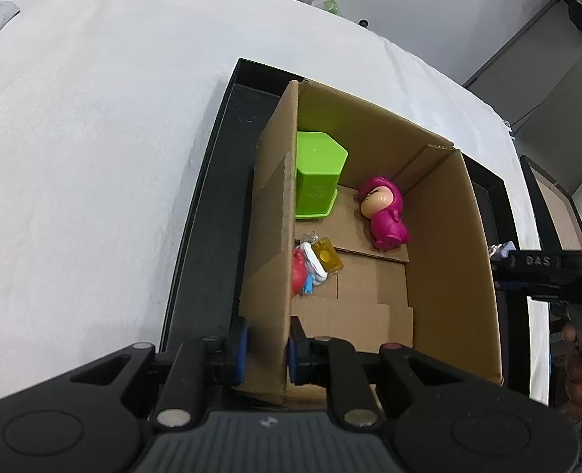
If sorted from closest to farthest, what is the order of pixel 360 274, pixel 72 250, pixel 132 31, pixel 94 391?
pixel 94 391 → pixel 72 250 → pixel 360 274 → pixel 132 31

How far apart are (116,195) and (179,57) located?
0.623 feet

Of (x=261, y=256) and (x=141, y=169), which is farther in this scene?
(x=141, y=169)

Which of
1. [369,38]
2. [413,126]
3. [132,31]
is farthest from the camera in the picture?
[369,38]

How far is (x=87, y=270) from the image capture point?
7.62 inches

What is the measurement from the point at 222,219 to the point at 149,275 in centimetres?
7.2

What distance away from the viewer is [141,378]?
0.075 meters

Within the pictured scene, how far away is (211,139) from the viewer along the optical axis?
0.244m

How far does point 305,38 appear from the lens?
0.400m

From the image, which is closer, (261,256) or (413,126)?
(261,256)

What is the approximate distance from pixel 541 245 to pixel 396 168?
455mm

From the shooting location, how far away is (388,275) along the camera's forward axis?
263mm

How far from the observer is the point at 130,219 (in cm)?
22.0

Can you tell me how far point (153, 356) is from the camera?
0.292 ft

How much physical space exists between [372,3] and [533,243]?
1275mm

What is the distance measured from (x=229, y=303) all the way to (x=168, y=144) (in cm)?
14.6

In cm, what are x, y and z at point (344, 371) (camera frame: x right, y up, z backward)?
(1.5, -3.6, -8.0)

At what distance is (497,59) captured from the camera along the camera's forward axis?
1182 mm

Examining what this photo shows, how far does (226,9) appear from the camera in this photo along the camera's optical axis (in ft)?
1.219

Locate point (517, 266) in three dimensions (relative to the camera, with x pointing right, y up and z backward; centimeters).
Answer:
(17.7, -2.1, -20.4)

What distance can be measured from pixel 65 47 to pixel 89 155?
7.36 inches

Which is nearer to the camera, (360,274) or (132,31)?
(360,274)

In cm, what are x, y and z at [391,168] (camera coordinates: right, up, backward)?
(8.7, 5.9, -26.3)
